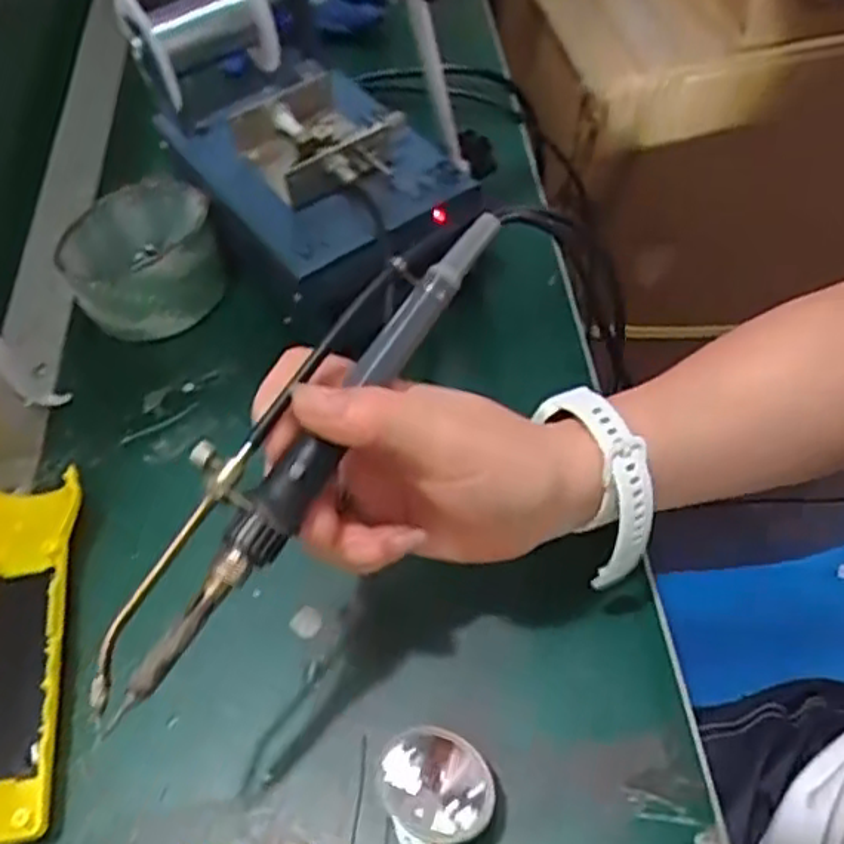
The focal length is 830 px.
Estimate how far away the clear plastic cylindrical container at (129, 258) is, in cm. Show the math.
Edges: (54, 261), (223, 261)
Real span parallel to the image plane ~ 10.0 cm
Apparent span = 223 - 54 = 169 px
Distance from the camera = focal length * real span / apparent span = 830 * 10.0 / 169 = 49.1 cm
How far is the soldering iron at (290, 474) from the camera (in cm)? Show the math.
Edges: (474, 222), (151, 694)
Real span parallel to the image plane ~ 19.5 cm
Apparent span = sqrt((474 - 151)**2 + (694 - 222)**2) = 572 px
Distance from the camera = focal length * real span / apparent span = 830 * 19.5 / 572 = 28.3 cm
